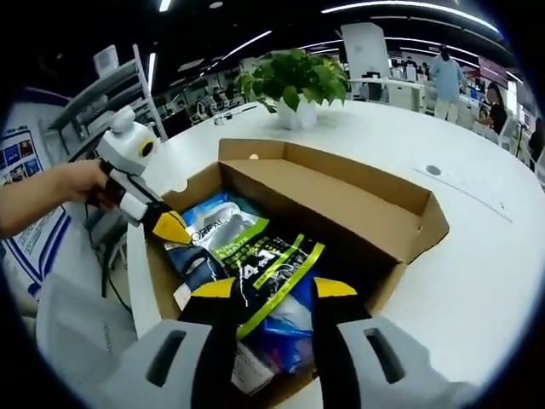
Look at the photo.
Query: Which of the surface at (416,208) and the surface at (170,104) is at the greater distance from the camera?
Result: the surface at (170,104)
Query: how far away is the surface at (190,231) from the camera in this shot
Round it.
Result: around 21 cm
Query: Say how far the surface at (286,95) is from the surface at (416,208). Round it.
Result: around 41 cm
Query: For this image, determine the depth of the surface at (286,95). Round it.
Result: around 43 cm
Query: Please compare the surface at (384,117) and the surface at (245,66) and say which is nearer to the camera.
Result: the surface at (384,117)
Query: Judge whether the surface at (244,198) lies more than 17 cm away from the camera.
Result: yes
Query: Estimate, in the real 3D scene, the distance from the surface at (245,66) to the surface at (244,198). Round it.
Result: around 675 cm
